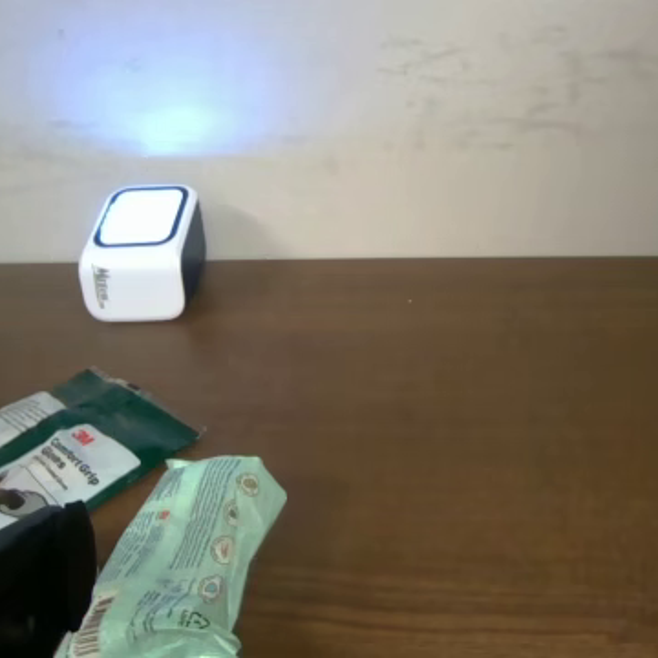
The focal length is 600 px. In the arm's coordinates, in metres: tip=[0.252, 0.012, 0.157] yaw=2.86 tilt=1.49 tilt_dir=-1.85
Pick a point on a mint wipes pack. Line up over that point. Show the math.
Mint wipes pack: at (169, 587)
Where the gripper would land: below the image
Gap right in the image ≈ -0.092 m
Gap up in the image ≈ 0.094 m
Image right, in the arm's axes = (cos(yaw), sin(yaw)) = (cos(2.86), sin(2.86)) = (-0.961, 0.278)
Image up, in the arm's axes = (-sin(yaw), cos(yaw)) = (-0.278, -0.961)
Move = gap right × image right + gap up × image up = -0.092 × (-0.961, 0.278) + 0.094 × (-0.278, -0.961) = (0.062, -0.116) m
Goal = tip + move = (0.252, 0.012) + (0.062, -0.116) = (0.314, -0.104) m
Length of the move = √(0.062² + (-0.116)²) = 0.132 m
Lined up already (within 0.02 m)? 0.132 ≥ 0.02, so no
